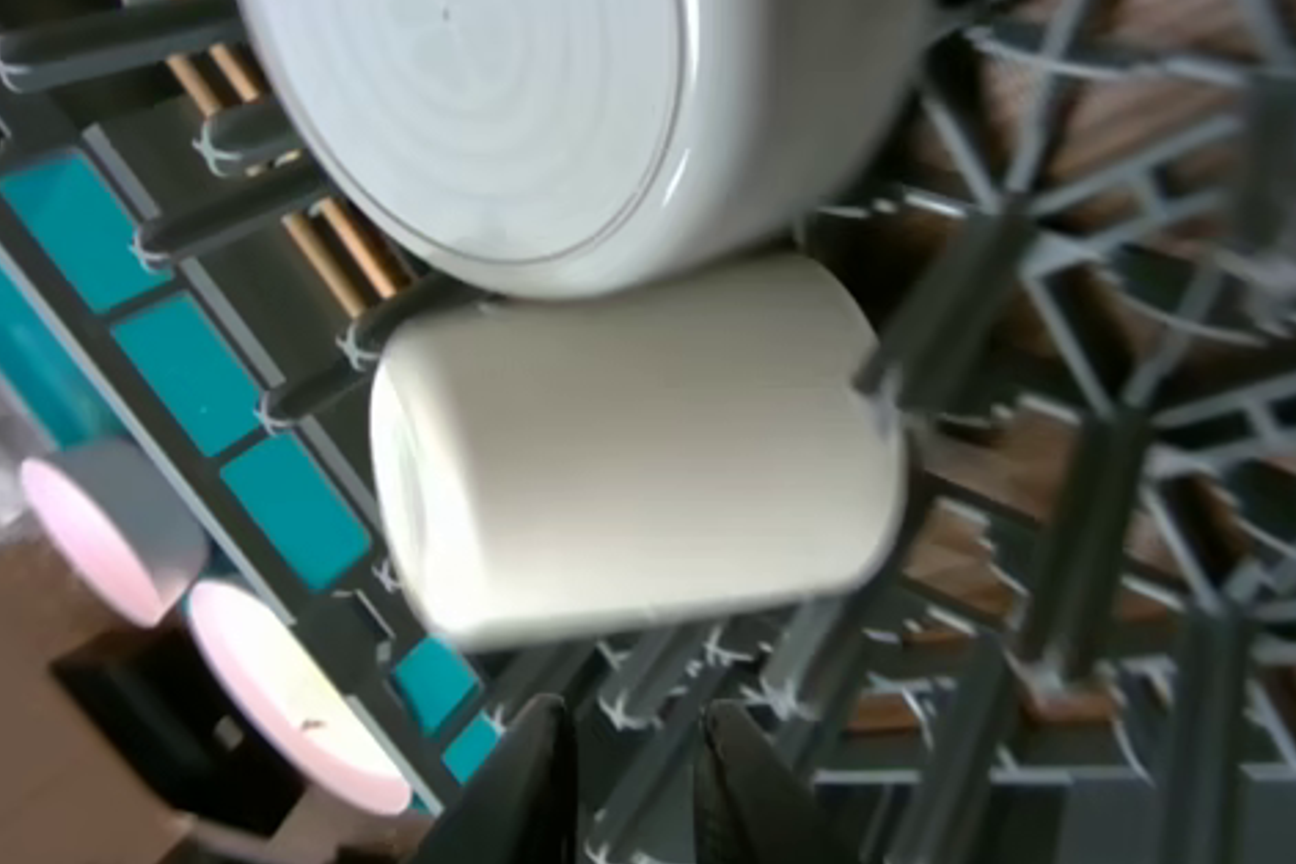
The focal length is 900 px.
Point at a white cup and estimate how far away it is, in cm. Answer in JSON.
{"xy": [116, 518], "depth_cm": 48.3}
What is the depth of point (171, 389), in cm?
26.8
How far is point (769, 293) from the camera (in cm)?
16.7
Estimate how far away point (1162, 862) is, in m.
0.157
